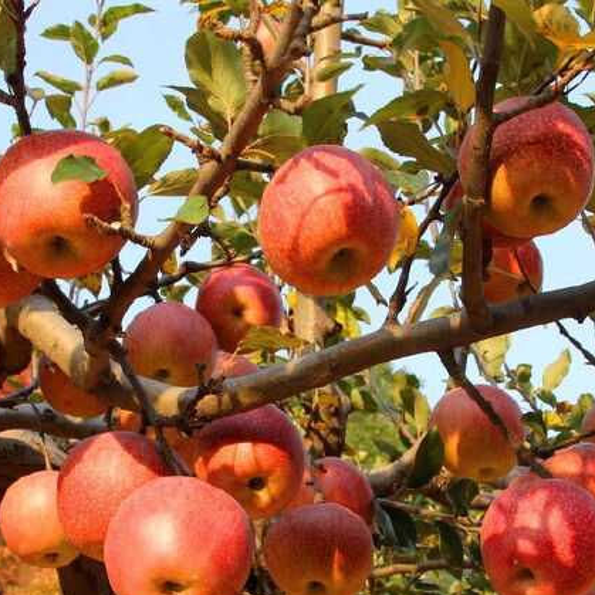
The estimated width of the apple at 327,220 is 3.2 inches.
